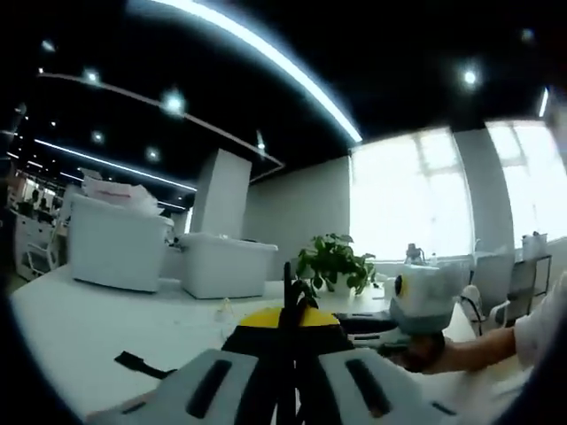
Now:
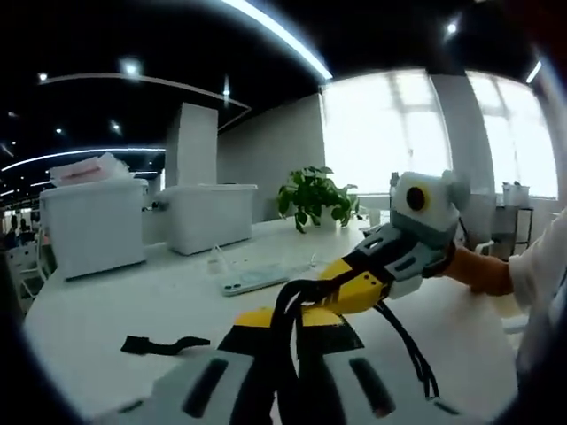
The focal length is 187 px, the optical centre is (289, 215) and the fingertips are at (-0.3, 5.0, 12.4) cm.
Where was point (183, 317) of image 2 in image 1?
[181, 353]
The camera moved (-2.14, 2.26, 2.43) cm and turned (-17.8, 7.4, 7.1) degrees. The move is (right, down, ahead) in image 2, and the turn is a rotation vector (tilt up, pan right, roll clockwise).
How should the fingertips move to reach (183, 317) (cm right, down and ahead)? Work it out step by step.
Match in image 1: (181, 353)
Lens distortion: too large to triangulate
Estimated depth ~ 23.9 cm
Right of the camera ~ -17.5 cm
Down from the camera ~ 16.8 cm
Offset = (right, down, depth) - fingertips = (-17.5, 16.8, 23.9) - (-0.3, 5.0, 12.4) = (-17.2, 11.8, 11.5) cm
Between the fingers? no
